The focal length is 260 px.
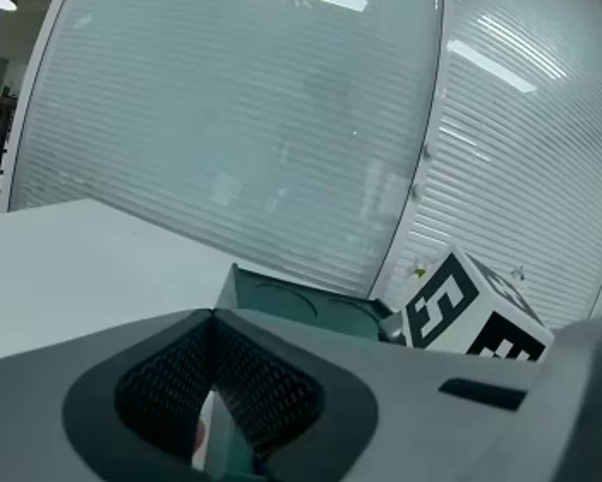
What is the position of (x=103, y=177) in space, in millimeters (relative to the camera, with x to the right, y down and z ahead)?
(-516, -153, 539)

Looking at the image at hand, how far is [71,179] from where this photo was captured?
524 millimetres

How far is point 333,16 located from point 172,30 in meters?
0.420

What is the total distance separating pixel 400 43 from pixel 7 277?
2.962ft

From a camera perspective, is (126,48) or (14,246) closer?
(14,246)

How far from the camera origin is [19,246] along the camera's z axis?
0.807 ft

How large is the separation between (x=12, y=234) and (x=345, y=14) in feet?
2.818

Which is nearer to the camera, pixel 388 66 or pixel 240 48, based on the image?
pixel 240 48

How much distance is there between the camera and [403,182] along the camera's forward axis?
637mm

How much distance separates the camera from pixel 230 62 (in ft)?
1.667

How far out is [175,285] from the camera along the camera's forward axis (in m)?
0.393

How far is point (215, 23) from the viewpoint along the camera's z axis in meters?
0.473

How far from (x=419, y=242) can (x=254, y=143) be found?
479 millimetres

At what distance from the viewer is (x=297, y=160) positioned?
59.3 cm

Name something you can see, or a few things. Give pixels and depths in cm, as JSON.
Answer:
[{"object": "box", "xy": [299, 307], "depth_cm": 36.1}]

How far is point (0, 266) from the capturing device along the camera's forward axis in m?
0.195

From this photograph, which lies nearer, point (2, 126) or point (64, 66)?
point (64, 66)

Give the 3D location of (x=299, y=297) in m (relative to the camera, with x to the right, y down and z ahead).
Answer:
(-0.001, 0.081, 0.383)
